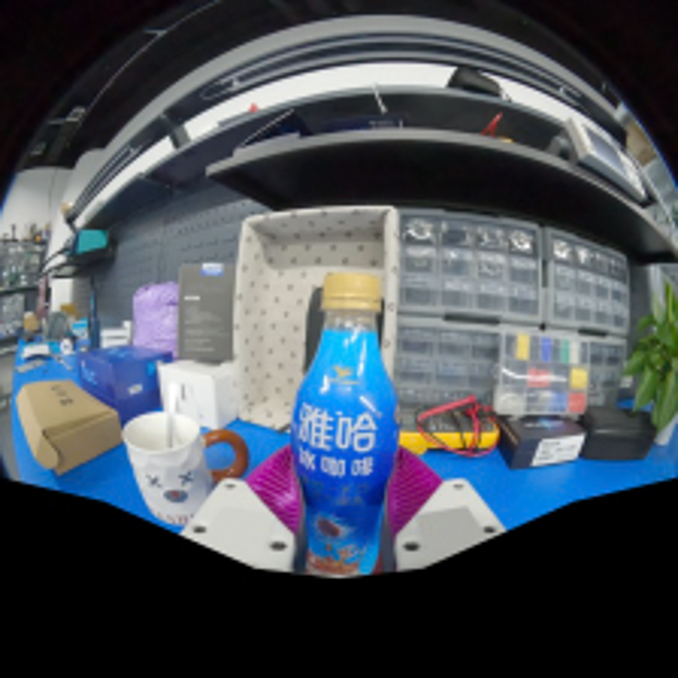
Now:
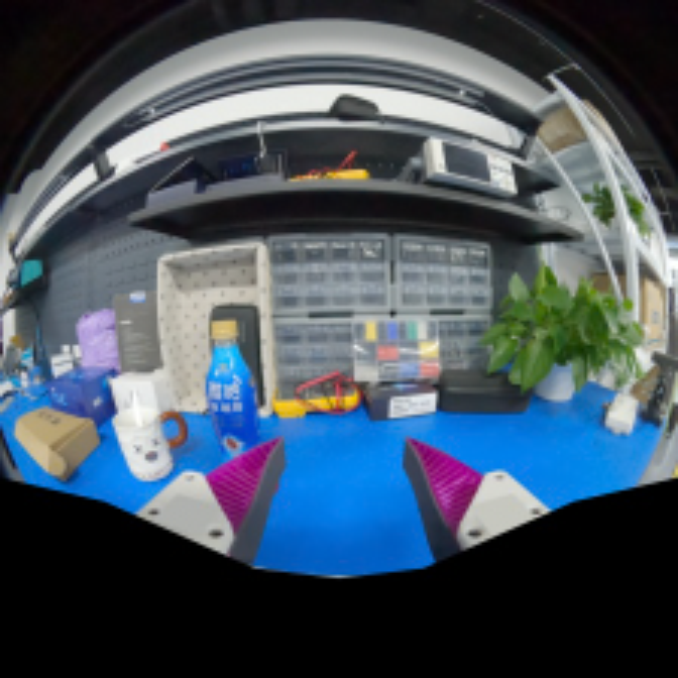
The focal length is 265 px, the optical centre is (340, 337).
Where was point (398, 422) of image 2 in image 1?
[537, 471]
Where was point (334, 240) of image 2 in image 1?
[479, 223]
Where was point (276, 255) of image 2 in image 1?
[406, 233]
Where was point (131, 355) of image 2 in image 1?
[194, 340]
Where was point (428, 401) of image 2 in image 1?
[574, 444]
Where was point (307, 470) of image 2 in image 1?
hidden
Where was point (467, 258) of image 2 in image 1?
[610, 269]
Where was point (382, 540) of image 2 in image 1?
out of view
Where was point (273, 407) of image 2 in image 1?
hidden
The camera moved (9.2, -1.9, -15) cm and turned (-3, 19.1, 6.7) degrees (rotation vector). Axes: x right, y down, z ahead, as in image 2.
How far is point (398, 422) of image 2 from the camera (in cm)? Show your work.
Match in image 1: (537, 471)
Lens distortion: too large to triangulate
Estimated depth ≈ 49.2 cm
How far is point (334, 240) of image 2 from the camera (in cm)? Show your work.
Match in image 1: (479, 223)
Lens distortion: too large to triangulate
Estimated depth ≈ 56.8 cm
